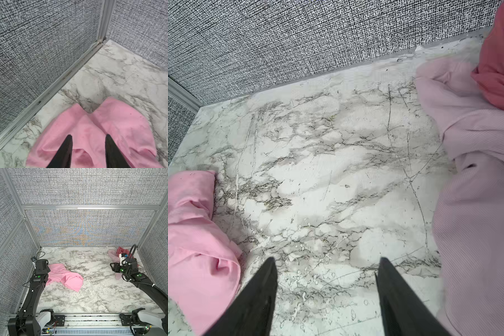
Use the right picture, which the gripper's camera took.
### Please tell me the depth of the pale dusty-pink cloth located at column 503, row 203 as seen from the camera. [cm]
18.9 cm

### Do we move right or left to line up with the pale dusty-pink cloth located at column 503, row 203?
right

